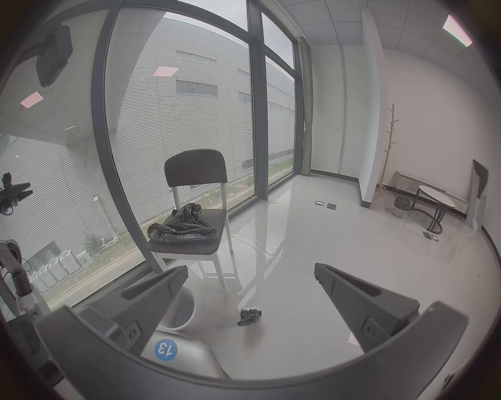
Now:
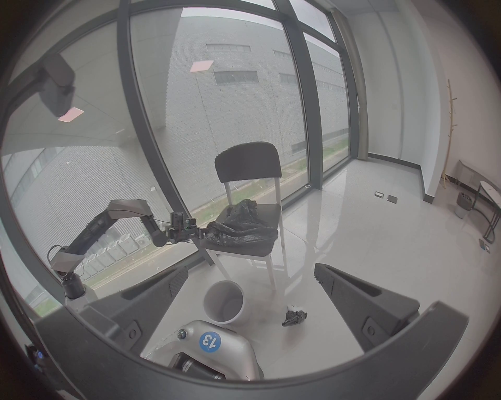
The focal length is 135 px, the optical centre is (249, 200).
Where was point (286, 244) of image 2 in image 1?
[234, 250]
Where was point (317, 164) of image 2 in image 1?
[263, 176]
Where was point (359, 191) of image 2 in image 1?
[302, 201]
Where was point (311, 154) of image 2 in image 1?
[257, 167]
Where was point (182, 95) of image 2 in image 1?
[142, 98]
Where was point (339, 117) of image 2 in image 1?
[286, 137]
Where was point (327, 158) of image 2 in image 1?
[274, 175]
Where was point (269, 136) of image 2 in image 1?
[221, 150]
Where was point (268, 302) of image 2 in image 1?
[221, 307]
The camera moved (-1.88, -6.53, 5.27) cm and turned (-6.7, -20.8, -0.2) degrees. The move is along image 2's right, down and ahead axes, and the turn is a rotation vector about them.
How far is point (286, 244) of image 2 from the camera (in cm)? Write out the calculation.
Same point in image 1: (234, 250)
Lens distortion: small
Without the rotation = (234, 250) rotated by (6.7, 20.8, 0.2) degrees = (283, 234)
Parallax in y = 234 - 244 = -10 px
Pixels from centre = 234 - 200 = 34 px
Depth = (focal length * move down - pixels from centre * move ahead) / parallax = (135 * (-6.53) - 34 * 5.27) / (-10) = (-881.55 - 179.18) / (-10) = -1060.73 / (-10) = 106.1 cm
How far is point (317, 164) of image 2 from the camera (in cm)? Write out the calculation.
Same point in image 1: (263, 176)
Lens distortion: too large to triangulate
Estimated depth ≈ 146.3 cm
